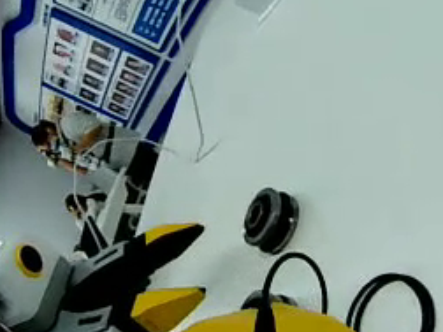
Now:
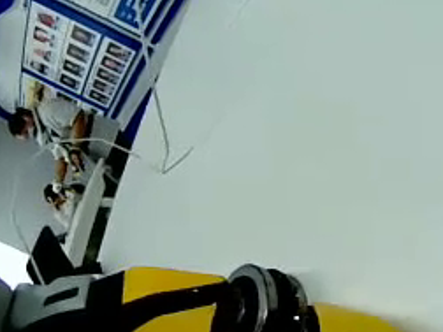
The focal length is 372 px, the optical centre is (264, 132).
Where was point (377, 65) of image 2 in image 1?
[340, 70]
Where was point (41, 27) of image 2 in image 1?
[60, 42]
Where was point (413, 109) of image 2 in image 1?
[356, 93]
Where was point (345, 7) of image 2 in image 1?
[326, 32]
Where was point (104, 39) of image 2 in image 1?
[123, 53]
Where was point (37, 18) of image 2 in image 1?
[57, 34]
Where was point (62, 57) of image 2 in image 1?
[81, 71]
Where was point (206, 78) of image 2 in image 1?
[229, 85]
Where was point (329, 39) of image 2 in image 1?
[316, 54]
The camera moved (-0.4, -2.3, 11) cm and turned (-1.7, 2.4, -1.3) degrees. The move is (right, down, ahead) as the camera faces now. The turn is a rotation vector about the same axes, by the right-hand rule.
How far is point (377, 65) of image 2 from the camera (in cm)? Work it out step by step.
In image 1: (340, 70)
Lens distortion: small
With the camera's turn undone = (340, 70) rotated by (1.7, -2.4, 1.3) degrees = (326, 61)
Parallax in x = 326 - 377 = -51 px
Pixels from centre = 326 - 264 = 62 px
Depth = (focal length * move right - pixels from centre * move ahead) / parallax = (372 * (-0.4) - 62 * 11) / (-51) = (-148.8 - 682) / (-51) = -830.8 / (-51) = 16.3 cm
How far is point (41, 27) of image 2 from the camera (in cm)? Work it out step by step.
In image 1: (60, 42)
Lens distortion: too large to triangulate
Depth ≈ 269.4 cm
